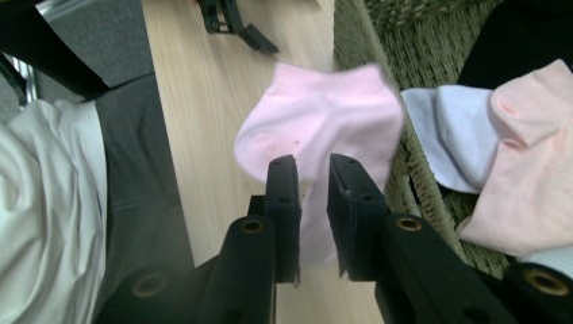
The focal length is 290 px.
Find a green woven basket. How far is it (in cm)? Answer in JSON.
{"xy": [411, 35], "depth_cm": 28.6}
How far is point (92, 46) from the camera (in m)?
1.201
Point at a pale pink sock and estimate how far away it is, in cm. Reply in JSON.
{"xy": [519, 223], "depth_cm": 21.6}
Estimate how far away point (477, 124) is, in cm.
23.1
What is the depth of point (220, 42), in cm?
32.9
